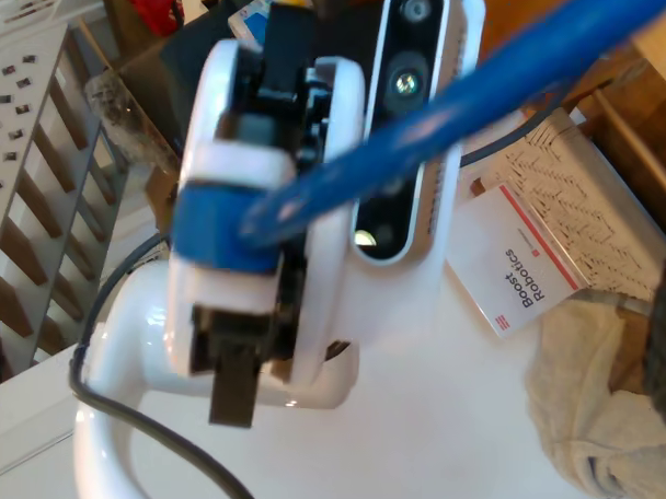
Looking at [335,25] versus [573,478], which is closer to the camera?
[573,478]

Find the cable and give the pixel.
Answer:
(477, 96)

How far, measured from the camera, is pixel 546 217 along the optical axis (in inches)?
58.26

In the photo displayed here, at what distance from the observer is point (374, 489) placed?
4.750 ft

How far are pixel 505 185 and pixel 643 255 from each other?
15.21 inches

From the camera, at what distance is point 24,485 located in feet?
4.601

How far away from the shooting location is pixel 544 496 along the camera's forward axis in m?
1.429

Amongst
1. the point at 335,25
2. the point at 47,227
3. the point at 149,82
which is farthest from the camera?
the point at 47,227

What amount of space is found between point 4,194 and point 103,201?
4.720ft

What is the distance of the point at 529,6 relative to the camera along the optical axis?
1.866m

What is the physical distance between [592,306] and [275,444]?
2.470 feet

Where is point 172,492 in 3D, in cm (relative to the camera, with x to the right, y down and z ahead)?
(-32.8, 49.9, 138.2)

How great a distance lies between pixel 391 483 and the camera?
1.452 metres

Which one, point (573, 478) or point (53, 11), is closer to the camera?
point (573, 478)

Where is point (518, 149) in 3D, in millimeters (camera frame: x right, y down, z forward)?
(404, -218, 1450)

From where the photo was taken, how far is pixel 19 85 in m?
3.632

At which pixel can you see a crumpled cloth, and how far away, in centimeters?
[610,392], 139.7 centimeters

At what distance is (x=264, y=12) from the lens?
1850mm

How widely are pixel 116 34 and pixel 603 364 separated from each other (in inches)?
120.18

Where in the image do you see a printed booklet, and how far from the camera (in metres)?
[526,277], 1.466 metres
